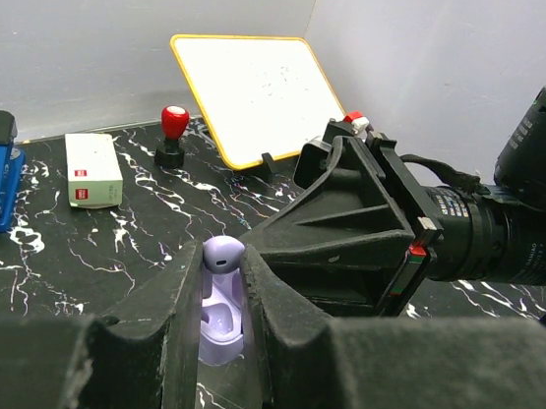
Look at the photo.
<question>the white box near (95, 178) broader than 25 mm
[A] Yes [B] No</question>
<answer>[A] Yes</answer>
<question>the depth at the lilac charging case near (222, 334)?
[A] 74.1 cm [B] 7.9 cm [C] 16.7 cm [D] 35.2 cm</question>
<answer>[C] 16.7 cm</answer>
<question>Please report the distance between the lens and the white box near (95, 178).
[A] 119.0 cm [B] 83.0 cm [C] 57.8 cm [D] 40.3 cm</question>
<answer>[D] 40.3 cm</answer>
